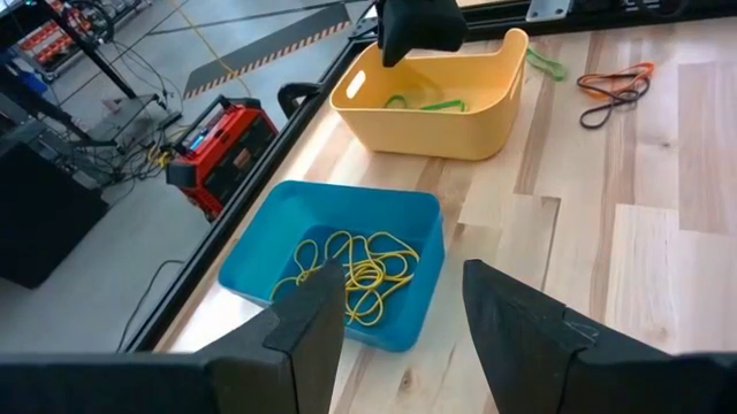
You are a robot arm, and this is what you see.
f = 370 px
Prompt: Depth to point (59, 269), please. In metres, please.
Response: around 2.122 metres

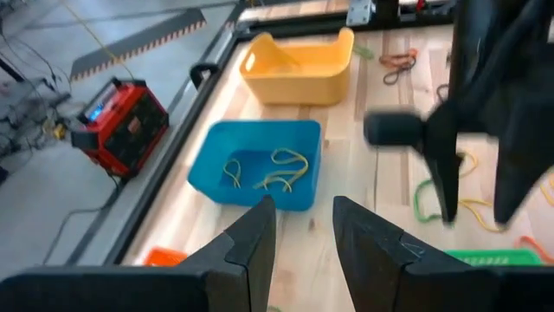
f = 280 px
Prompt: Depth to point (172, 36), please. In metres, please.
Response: around 2.780 metres

